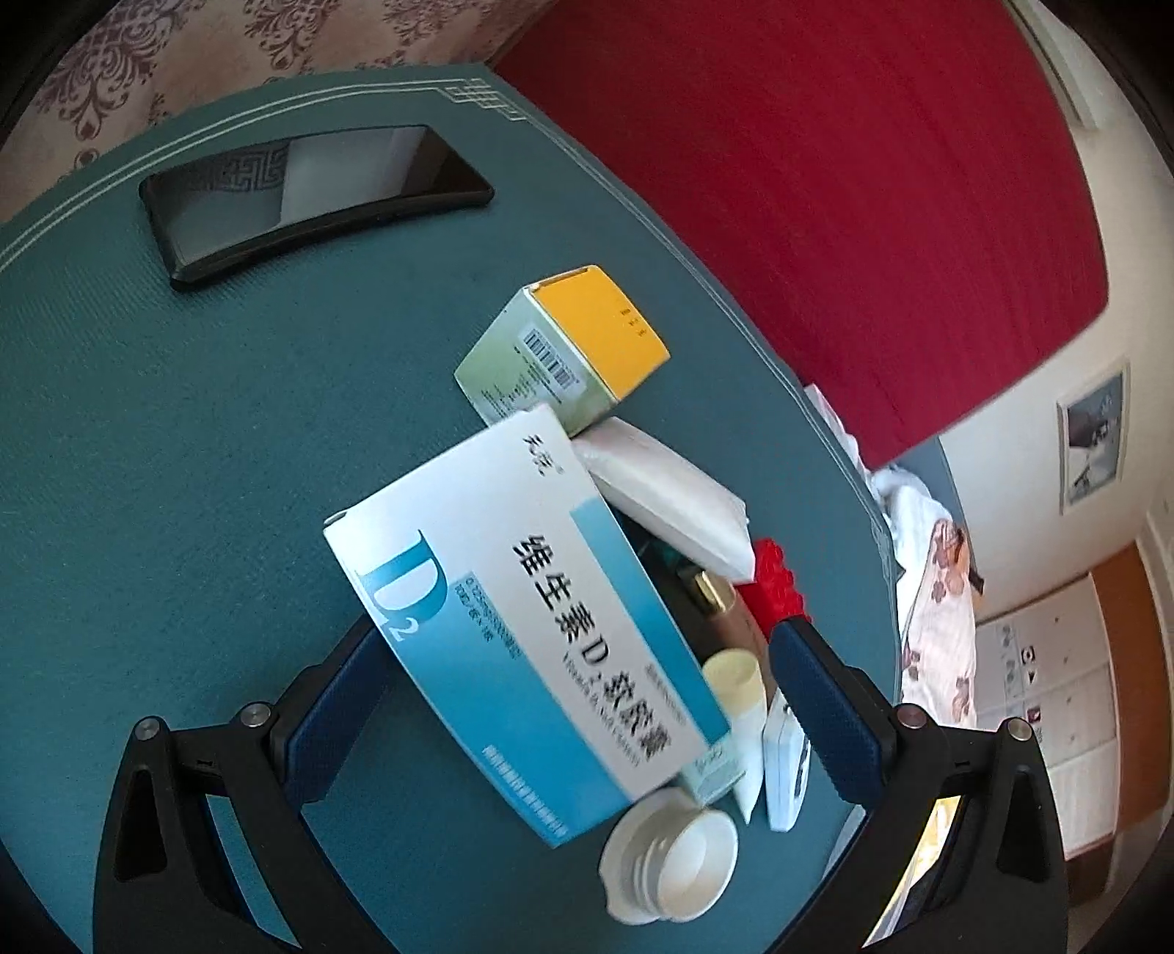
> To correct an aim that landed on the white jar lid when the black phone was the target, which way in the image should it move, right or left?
Left
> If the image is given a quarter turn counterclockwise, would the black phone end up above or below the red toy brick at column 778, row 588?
Below
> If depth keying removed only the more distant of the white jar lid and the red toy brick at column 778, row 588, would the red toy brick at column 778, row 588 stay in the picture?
No
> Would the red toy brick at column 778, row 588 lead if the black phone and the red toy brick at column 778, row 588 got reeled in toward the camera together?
No
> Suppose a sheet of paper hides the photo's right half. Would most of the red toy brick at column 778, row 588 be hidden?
Yes
